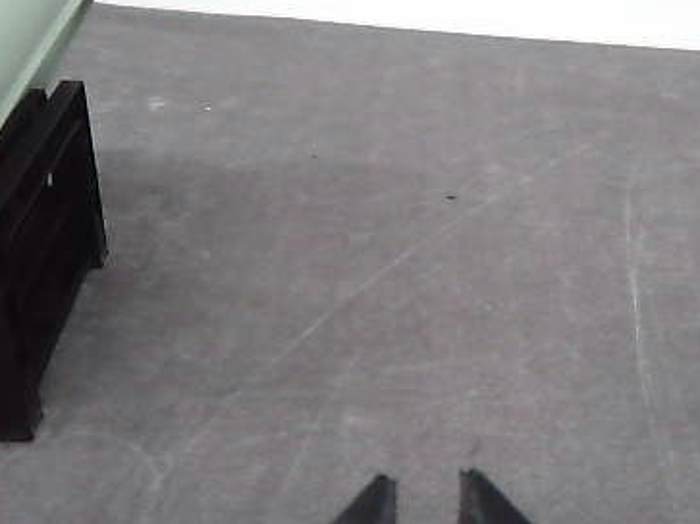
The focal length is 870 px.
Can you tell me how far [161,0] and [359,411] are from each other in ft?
1.594

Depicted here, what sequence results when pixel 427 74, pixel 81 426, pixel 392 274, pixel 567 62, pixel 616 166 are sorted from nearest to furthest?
pixel 81 426, pixel 392 274, pixel 616 166, pixel 427 74, pixel 567 62

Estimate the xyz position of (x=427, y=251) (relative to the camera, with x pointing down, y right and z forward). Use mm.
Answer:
(-5, 36, 409)

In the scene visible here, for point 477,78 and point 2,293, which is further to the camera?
point 477,78

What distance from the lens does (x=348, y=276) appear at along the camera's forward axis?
38.6cm

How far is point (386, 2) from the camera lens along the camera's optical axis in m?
0.682

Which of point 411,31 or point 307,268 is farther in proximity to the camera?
point 411,31

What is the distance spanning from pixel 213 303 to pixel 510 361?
0.124m

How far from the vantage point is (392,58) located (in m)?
0.644

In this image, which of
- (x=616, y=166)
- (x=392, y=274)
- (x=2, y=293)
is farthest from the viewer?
(x=616, y=166)

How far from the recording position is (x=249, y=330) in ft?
1.148

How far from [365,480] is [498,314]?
0.369ft

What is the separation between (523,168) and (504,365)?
0.184m

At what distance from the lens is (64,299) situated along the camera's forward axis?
33.9 cm

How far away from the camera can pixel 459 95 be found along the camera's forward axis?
1.929 ft

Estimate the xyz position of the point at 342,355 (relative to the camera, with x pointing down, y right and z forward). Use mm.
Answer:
(36, -3, 338)

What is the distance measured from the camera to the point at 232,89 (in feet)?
1.864

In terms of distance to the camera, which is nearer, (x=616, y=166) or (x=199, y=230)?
(x=199, y=230)

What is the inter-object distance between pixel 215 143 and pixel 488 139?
0.161 meters

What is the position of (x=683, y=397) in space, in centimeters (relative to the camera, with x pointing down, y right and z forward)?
(5.2, 12.8, 32.4)

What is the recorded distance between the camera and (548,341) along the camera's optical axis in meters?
0.350

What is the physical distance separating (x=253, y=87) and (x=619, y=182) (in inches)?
9.51

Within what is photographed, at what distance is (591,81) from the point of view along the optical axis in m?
0.629
